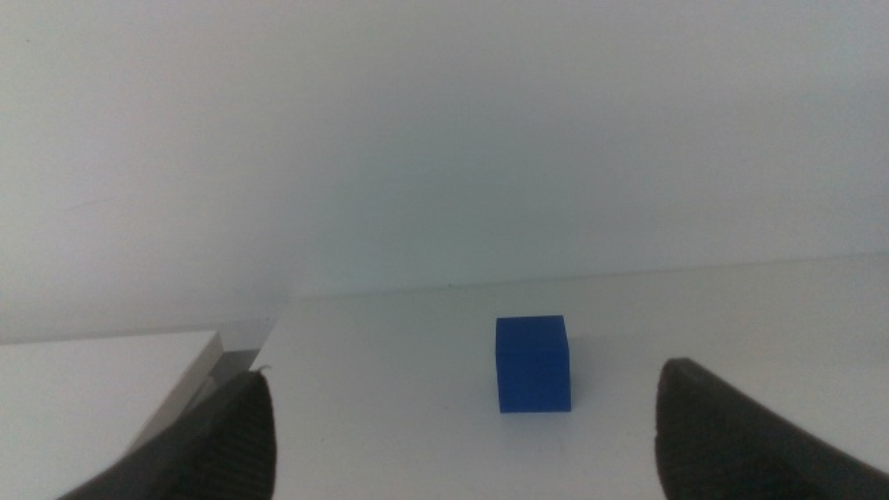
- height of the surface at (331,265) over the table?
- About 3.5cm.
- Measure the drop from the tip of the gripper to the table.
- About 20.9cm.
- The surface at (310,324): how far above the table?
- About 0.0cm.
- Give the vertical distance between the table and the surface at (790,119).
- About 14.4cm.
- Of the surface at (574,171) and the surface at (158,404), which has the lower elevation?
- The surface at (158,404).
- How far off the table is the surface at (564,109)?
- About 17.2cm.
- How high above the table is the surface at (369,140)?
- About 16.1cm.
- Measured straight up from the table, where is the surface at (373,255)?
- About 4.3cm.
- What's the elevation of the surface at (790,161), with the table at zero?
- About 10.5cm.
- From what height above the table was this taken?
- About 28.3cm.
